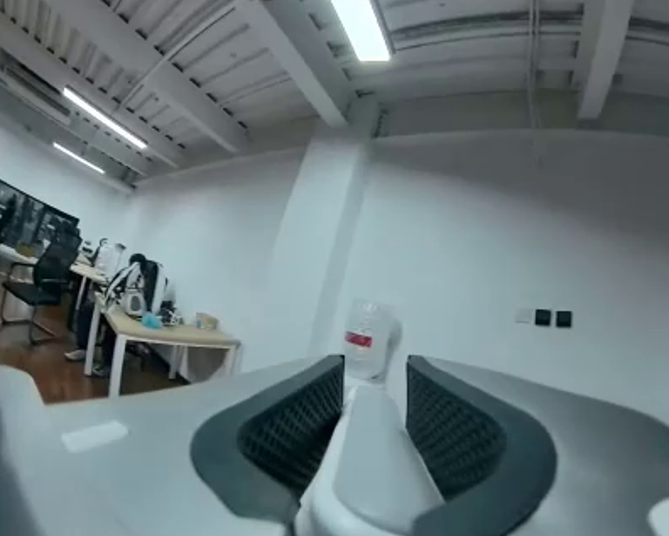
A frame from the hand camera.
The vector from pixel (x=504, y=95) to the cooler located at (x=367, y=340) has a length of 6.6 feet.
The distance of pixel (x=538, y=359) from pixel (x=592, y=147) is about 4.7 feet.
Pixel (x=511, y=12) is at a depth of 2.7 feet.
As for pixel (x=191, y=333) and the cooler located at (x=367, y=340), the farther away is pixel (x=191, y=333).
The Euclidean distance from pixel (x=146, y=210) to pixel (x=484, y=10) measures 18.4 feet.
